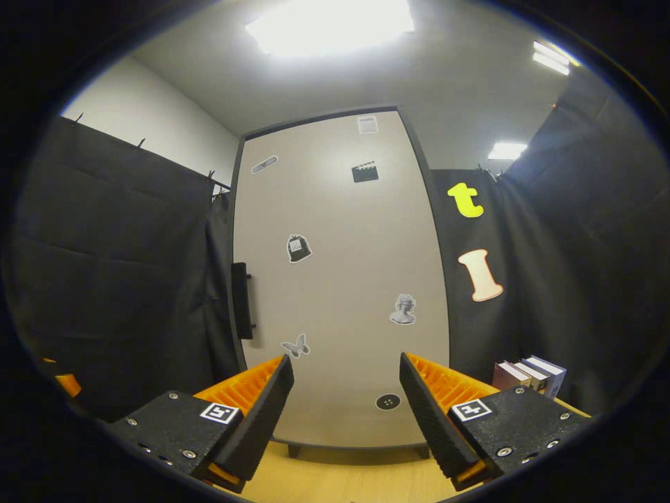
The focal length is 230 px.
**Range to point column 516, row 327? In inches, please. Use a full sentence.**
Along the camera's viewing axis, point column 516, row 327 is 30.4 inches out.

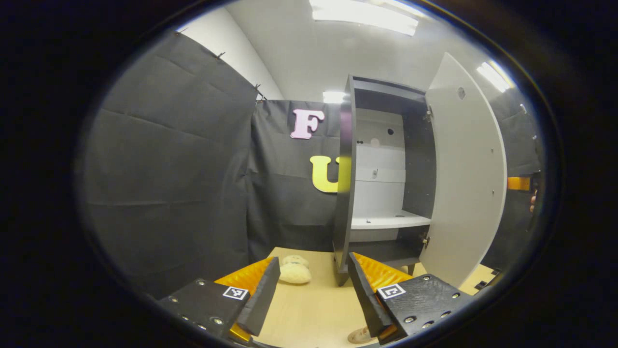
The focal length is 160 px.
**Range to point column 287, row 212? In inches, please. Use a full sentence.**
Along the camera's viewing axis, point column 287, row 212 is 42.0 inches out.

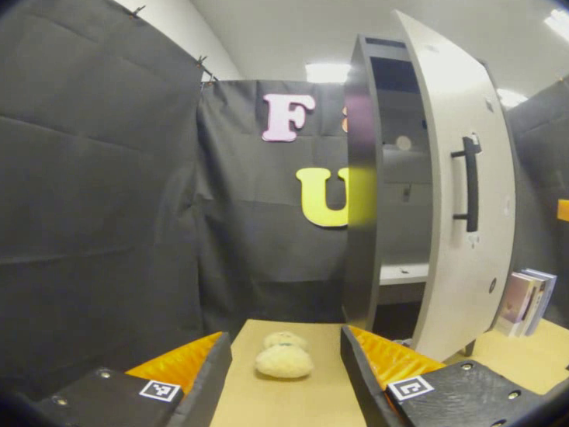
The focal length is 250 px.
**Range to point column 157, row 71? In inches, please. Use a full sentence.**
Along the camera's viewing axis, point column 157, row 71 is 32.0 inches out.

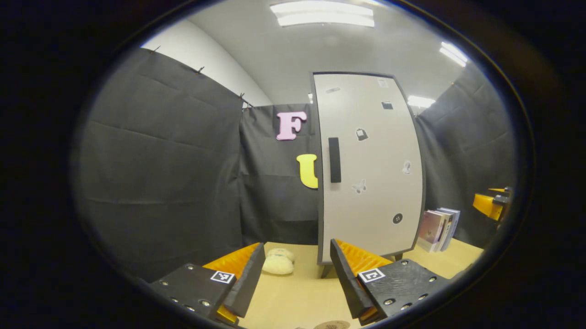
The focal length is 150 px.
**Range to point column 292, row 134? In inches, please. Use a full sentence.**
Along the camera's viewing axis, point column 292, row 134 is 51.9 inches out.

